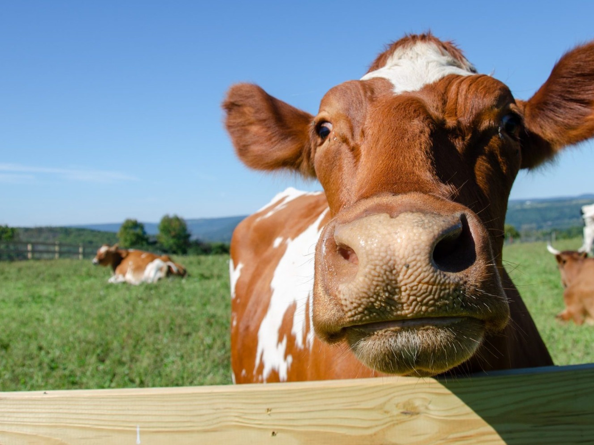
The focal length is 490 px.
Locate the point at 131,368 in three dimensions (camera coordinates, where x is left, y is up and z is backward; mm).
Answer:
(1997, -1786, -6260)

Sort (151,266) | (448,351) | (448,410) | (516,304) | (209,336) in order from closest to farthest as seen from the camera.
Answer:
1. (448,351)
2. (448,410)
3. (516,304)
4. (209,336)
5. (151,266)

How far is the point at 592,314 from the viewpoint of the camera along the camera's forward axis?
7553 millimetres

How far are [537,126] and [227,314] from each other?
770 centimetres

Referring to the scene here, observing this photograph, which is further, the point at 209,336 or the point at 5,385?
the point at 209,336

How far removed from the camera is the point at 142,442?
5.11 feet

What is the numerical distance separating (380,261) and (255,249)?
4.39 m

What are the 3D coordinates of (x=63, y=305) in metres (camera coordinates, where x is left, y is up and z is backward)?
(5.20, -1.86, -11.69)

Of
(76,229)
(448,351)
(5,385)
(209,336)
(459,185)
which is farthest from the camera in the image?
(76,229)

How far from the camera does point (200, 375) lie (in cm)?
586

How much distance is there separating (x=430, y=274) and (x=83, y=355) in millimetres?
6724

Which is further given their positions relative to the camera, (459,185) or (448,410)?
(459,185)

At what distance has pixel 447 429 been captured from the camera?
4.98 ft

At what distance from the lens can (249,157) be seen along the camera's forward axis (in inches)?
134

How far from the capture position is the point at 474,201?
1849 mm

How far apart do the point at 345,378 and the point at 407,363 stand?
3.18ft

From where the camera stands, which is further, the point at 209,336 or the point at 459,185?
the point at 209,336

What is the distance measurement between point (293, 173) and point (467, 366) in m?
2.09

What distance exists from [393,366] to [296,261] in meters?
2.66

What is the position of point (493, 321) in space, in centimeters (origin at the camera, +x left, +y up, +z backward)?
(-54, -27, -131)

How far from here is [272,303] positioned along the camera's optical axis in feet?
13.2

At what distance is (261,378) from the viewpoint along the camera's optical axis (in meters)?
3.80

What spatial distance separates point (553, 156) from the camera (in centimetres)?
278
